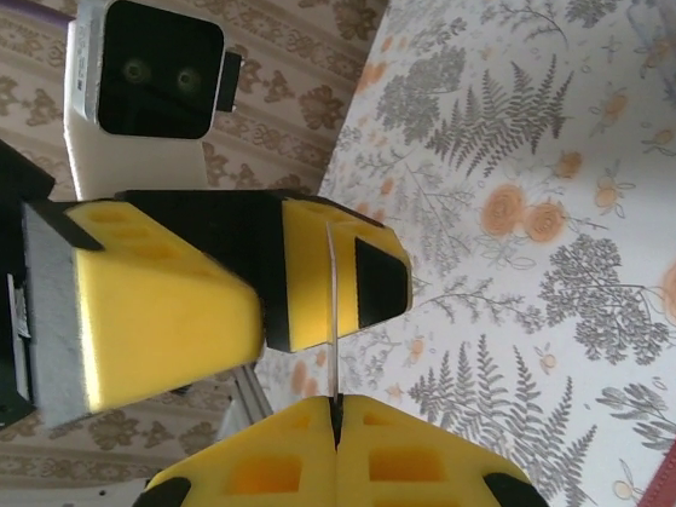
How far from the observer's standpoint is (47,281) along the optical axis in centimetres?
10.7

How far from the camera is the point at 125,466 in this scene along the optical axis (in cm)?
73.0

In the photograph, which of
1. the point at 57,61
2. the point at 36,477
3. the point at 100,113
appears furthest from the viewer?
the point at 36,477

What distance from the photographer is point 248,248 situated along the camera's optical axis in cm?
18.4

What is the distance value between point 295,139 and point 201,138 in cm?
54.4

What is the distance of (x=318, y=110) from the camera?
703 millimetres

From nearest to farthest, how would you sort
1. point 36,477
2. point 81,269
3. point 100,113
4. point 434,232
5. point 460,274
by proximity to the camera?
point 81,269 < point 100,113 < point 460,274 < point 434,232 < point 36,477

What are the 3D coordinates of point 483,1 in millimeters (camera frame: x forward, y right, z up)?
(439, 137, 238)

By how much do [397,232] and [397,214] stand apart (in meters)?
0.020

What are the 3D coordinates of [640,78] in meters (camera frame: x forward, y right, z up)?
(0.278, 0.180, 0.105)

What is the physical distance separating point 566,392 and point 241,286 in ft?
0.777

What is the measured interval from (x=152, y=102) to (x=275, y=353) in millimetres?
529

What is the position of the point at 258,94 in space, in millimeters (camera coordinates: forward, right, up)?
(665, -114, 226)

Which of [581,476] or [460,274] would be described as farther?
[460,274]

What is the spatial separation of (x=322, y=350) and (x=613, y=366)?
1.095 feet

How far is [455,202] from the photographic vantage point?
0.400 metres

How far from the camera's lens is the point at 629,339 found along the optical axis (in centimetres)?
24.7

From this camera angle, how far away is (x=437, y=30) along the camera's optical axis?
1.641 ft

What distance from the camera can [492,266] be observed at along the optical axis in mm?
344

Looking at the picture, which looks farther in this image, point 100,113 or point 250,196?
point 250,196

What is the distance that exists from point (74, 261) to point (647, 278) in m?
0.263

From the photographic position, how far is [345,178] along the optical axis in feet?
1.985

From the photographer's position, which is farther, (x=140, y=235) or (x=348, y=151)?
(x=348, y=151)
